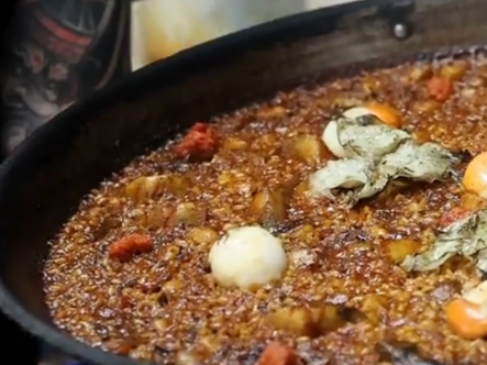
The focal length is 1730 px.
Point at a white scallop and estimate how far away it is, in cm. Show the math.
Position in the image: (247, 258)
Edges: (209, 262), (287, 255)
Size in the image = √((287 − 209)² + (262 − 255)²) = 78 px
True size ≈ 4.0 cm
Depth = focal length × true size / size in the image = 1730 × 4.0 / 78 = 88.7 cm
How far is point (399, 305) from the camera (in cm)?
86.3
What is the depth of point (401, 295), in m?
0.870
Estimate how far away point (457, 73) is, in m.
1.110
